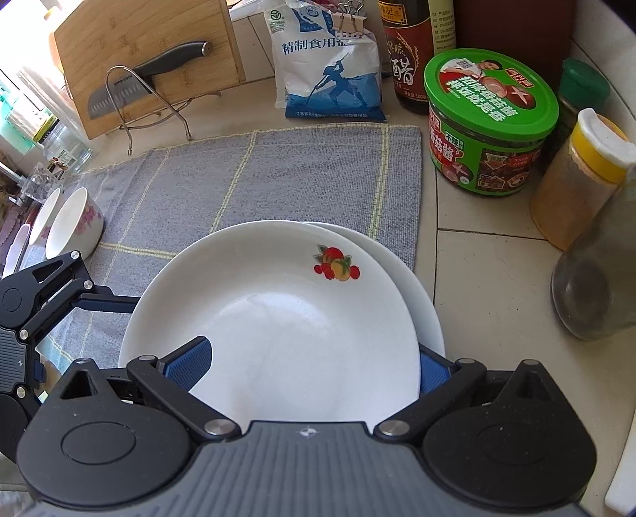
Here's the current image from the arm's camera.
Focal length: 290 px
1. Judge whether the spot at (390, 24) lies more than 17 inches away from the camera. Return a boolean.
false
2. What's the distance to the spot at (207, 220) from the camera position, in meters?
about 0.276 meters
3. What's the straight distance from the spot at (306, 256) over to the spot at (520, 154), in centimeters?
about 15.9 centimeters
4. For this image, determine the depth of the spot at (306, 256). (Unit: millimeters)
about 161 millimeters
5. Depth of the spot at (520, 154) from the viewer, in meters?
about 0.148 meters
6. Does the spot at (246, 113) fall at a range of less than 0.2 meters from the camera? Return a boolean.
false
